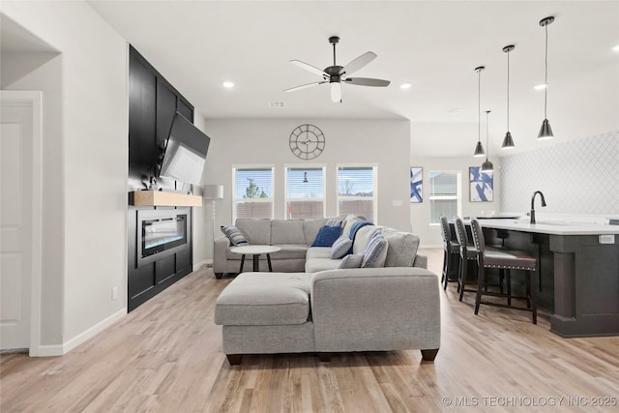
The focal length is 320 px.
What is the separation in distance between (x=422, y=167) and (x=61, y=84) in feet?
25.7

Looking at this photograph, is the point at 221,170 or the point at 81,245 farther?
the point at 221,170

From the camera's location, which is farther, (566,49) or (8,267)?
(566,49)

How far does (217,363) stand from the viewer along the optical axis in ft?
7.55

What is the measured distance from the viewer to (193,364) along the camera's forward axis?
2.29 meters

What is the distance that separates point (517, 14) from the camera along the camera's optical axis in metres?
3.05

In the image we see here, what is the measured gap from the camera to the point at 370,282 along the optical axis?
88.4 inches

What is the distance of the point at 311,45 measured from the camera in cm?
363

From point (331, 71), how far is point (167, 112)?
2.64 meters

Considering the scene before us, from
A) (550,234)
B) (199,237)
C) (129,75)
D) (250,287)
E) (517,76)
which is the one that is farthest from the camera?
(199,237)

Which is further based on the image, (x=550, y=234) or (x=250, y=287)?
(x=550, y=234)

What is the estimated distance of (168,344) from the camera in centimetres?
263

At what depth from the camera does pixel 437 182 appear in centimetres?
867

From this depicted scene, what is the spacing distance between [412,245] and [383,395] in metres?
1.07

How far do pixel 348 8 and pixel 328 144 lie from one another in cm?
376

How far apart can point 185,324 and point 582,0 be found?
4.65 m

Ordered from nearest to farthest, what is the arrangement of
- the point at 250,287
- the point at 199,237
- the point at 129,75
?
the point at 250,287 < the point at 129,75 < the point at 199,237

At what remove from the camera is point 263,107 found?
590cm

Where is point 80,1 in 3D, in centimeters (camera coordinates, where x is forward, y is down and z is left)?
(274, -174, 194)

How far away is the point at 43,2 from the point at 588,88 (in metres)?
6.69

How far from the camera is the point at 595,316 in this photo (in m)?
2.74

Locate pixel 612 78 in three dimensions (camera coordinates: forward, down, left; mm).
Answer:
(4562, -1806, -4289)

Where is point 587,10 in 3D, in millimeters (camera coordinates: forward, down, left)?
(2979, -1813, -2568)
